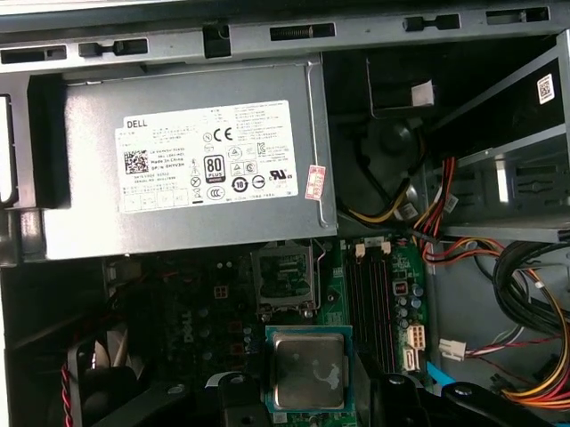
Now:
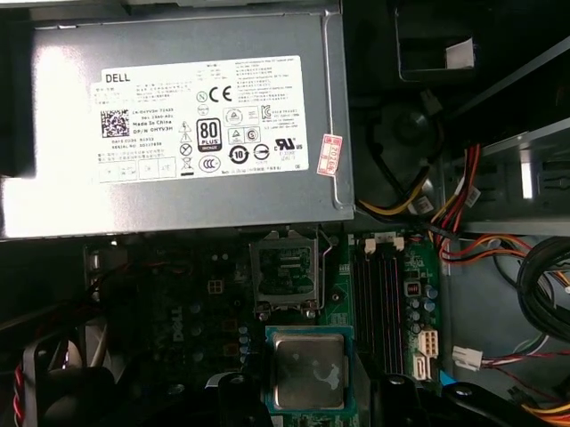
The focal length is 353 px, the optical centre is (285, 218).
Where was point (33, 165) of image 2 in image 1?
[69, 198]
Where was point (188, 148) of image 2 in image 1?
[197, 180]
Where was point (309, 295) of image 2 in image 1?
[306, 297]
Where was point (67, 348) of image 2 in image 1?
[94, 350]
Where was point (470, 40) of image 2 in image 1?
[430, 82]
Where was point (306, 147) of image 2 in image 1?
[296, 176]
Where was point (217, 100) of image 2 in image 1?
[220, 139]
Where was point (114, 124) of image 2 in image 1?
[135, 163]
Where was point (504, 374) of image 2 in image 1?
[487, 363]
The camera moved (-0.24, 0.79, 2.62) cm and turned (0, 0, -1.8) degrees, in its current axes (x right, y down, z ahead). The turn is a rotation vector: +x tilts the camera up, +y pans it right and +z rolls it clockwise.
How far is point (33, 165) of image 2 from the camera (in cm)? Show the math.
Match in image 1: (69, 198)
Lens distortion: small
Without the rotation = (69, 198) rotated by (0, 0, 1.8) degrees = (70, 191)
Disparity in x = 70 - 33 = 37 px
Pixels from centre = 70 - 285 = -215 px
Depth = (focal length · move right - pixels from centre · move ahead) / disparity = (353 · (-0.24) - (-215) · 2.62) / 37 = (-84.72 - (-563.3)) / 37 = 478.58 / 37 = 12.9 cm
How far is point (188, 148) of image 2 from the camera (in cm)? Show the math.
Match in image 1: (197, 180)
Lens distortion: small
Without the rotation = (197, 180) rotated by (0, 0, 1.8) degrees = (198, 177)
Disparity in y = 177 - 148 = 29 px
Pixels from centre = 177 - 218 = -41 px
Depth = (focal length · move down - pixels from centre · move ahead) / disparity = (353 · 0.79 - (-41) · 2.62) / 29 = (278.87 - (-107.42)) / 29 = 386.29 / 29 = 13.3 cm
